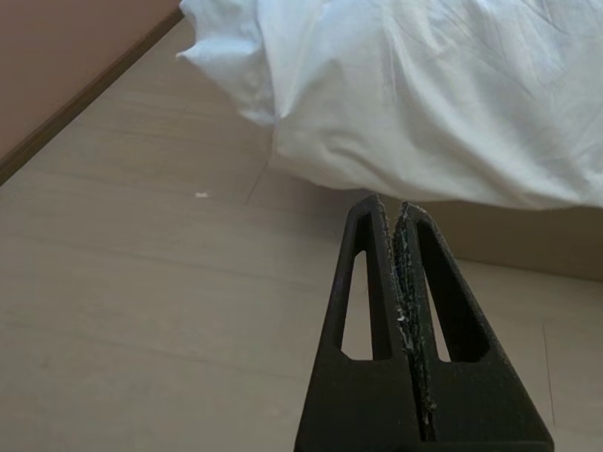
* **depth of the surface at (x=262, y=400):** 78.1 cm
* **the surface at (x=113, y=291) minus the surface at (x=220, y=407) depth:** 18.7 cm
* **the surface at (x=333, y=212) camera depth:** 109.1 cm
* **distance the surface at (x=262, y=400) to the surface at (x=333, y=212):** 46.1 cm
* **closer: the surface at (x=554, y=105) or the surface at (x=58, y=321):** the surface at (x=554, y=105)
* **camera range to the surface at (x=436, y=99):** 59.4 cm
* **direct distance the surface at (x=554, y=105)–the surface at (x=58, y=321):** 89.2 cm
